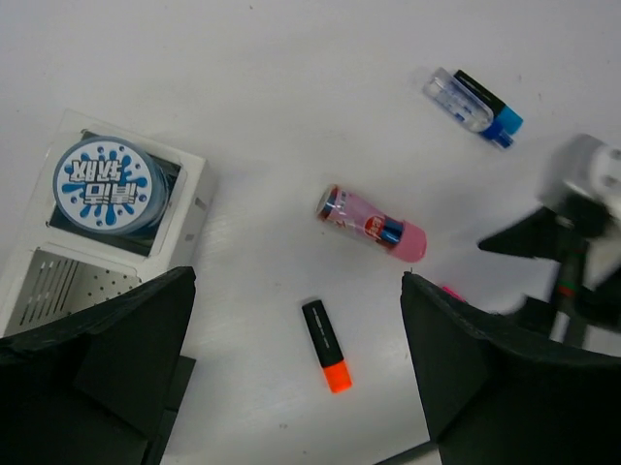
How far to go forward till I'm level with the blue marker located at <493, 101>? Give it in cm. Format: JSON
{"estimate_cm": 34.4}
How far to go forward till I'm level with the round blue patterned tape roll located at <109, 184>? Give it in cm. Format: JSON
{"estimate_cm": 9.9}
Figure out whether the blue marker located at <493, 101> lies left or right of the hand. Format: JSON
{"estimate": "right"}
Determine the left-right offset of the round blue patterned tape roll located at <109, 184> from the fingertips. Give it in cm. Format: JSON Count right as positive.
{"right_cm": -12.6}
